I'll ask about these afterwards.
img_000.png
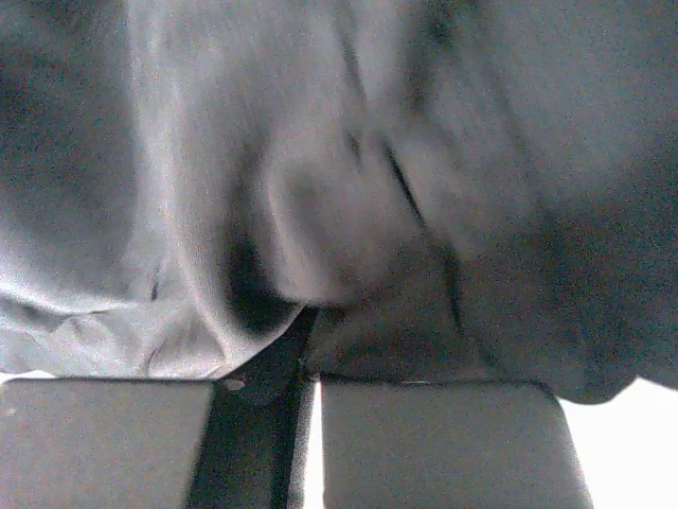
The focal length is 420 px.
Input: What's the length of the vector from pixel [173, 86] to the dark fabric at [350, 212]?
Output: 67mm
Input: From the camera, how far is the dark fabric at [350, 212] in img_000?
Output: 122mm
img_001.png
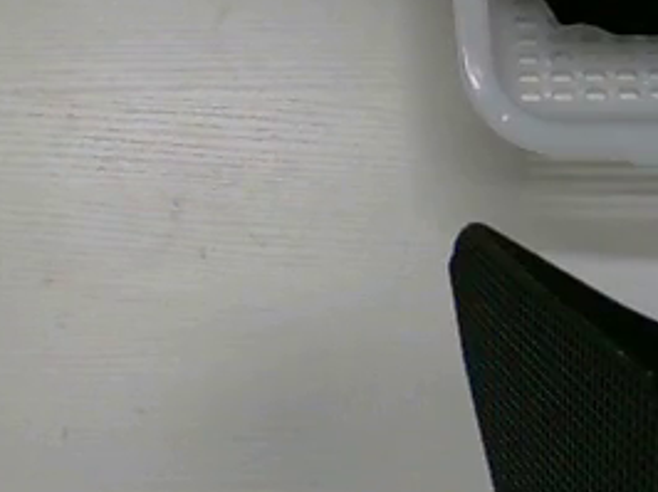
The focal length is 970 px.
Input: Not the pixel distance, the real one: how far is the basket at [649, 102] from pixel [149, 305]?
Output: 265mm
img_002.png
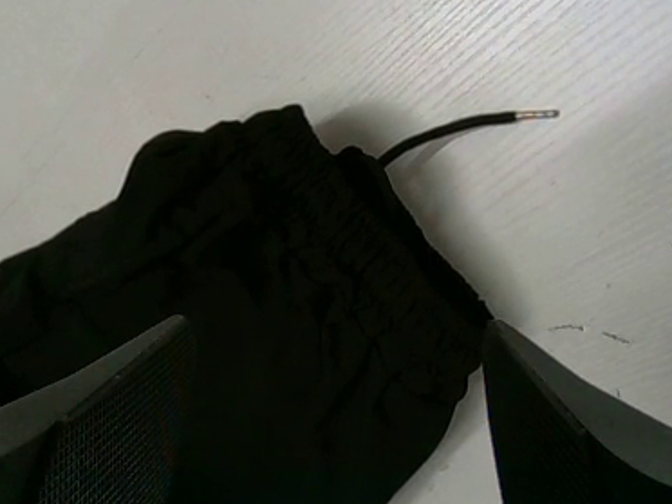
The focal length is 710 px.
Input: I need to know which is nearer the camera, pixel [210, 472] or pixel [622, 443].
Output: Pixel [622, 443]
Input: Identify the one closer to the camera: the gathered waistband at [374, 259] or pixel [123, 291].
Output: The gathered waistband at [374, 259]
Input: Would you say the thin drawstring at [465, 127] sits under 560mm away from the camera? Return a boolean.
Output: True
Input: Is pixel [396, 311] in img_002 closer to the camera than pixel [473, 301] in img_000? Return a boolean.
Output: False
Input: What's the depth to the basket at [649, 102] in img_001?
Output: 495mm
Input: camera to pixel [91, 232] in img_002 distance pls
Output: 341mm
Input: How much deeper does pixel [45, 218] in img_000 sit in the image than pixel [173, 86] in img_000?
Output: 42mm
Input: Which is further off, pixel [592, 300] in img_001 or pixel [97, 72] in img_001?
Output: Pixel [97, 72] in img_001
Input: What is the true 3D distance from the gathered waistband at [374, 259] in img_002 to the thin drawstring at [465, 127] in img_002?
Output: 74mm
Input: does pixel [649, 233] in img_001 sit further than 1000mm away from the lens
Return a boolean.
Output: False
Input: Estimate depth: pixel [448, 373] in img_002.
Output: 314mm
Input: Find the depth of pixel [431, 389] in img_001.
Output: 476mm
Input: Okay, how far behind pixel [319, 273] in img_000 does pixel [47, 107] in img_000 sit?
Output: 22mm
